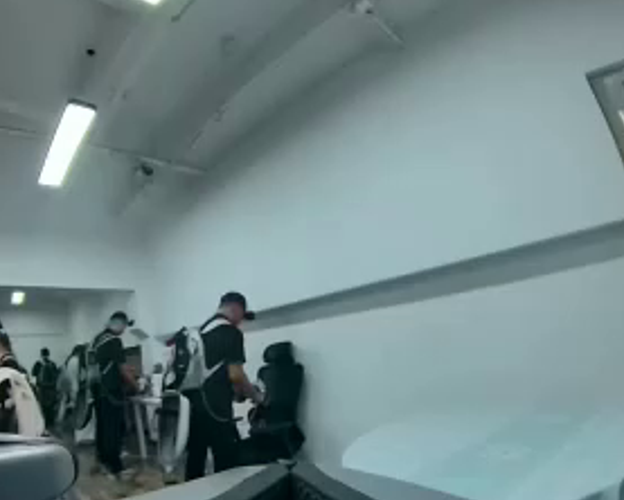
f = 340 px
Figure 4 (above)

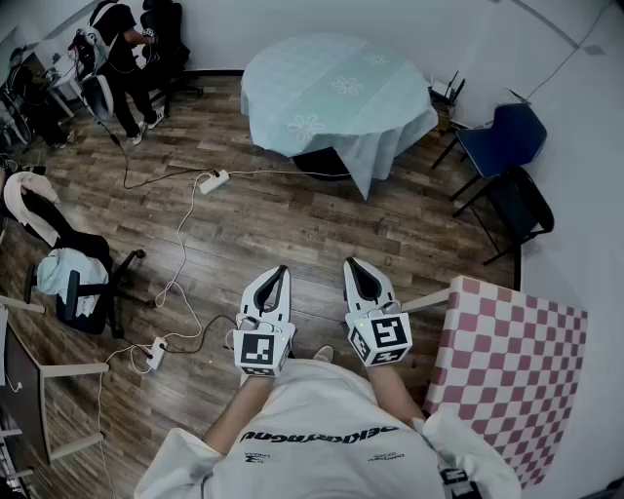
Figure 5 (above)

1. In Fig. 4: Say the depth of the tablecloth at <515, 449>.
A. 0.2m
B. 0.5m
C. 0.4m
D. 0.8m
D. 0.8m
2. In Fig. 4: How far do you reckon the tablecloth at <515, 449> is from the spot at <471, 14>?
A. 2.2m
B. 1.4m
A. 2.2m
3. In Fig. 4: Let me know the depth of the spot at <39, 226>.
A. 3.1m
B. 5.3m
A. 3.1m
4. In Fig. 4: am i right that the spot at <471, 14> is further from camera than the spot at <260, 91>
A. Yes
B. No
B. No
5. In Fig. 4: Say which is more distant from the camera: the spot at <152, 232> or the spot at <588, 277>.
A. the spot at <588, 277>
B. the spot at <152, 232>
B. the spot at <152, 232>
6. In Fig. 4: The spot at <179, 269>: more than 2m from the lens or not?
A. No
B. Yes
B. Yes
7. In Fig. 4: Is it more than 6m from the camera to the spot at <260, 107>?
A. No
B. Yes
A. No
